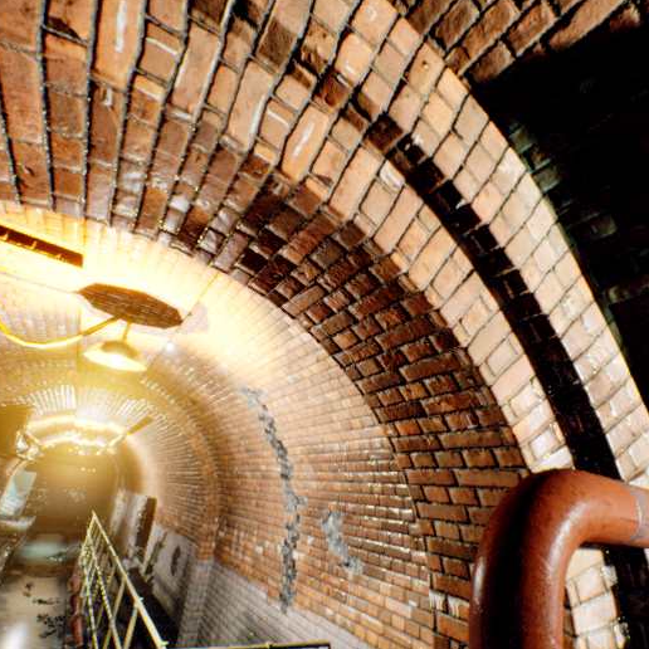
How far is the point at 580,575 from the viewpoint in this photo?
4.26ft

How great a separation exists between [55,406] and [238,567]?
700 cm

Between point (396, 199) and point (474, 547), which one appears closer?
point (396, 199)

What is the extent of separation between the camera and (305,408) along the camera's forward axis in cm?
386

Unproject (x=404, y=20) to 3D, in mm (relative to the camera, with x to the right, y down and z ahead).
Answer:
(268, -985, 1384)

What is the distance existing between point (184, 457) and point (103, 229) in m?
7.14

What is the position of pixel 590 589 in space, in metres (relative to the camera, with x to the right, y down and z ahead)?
(0.94, 0.94, 1.30)

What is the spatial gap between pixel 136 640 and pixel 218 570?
1.75 meters

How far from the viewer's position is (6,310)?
399 cm

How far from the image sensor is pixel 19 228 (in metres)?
2.93

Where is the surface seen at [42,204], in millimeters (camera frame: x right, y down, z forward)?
(-946, -396, 1456)

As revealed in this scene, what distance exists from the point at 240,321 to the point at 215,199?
232 cm

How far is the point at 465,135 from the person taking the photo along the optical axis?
4.64 ft

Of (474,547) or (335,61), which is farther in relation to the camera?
(474,547)

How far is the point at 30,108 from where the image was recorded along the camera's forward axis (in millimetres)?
1093

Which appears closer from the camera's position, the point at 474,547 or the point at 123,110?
the point at 123,110

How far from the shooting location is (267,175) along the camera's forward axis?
3.96ft

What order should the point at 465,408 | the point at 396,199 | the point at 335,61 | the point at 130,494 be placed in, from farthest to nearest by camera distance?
1. the point at 130,494
2. the point at 465,408
3. the point at 396,199
4. the point at 335,61

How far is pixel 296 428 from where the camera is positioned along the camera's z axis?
4.16 metres

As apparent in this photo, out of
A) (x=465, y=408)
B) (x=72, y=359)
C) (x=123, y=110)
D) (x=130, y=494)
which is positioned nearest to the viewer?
(x=123, y=110)

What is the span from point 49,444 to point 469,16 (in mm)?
22963

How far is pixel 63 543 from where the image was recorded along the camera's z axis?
19727 millimetres

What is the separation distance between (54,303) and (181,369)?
1.72 metres
